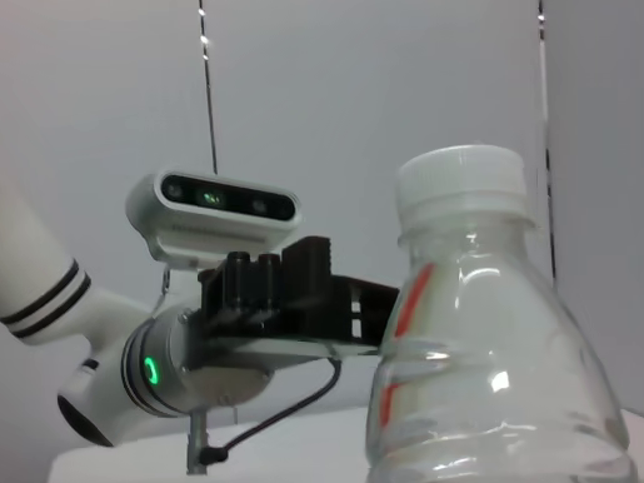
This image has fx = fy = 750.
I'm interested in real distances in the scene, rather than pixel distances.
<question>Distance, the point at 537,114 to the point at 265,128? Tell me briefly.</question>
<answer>Looks like 13.0 inches.</answer>
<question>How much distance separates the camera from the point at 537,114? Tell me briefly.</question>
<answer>Looks like 36.1 inches.</answer>
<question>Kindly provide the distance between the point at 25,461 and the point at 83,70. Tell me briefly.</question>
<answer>Roughly 16.6 inches.</answer>
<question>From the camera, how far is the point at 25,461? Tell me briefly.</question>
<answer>The point at 25,461 sits about 32.0 inches away.</answer>
